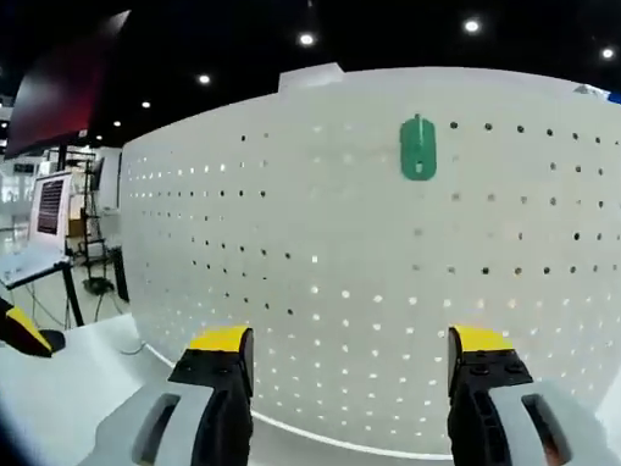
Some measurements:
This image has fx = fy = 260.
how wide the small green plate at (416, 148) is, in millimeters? The small green plate at (416, 148): about 25mm.
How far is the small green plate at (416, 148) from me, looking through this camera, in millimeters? The depth is 175mm.
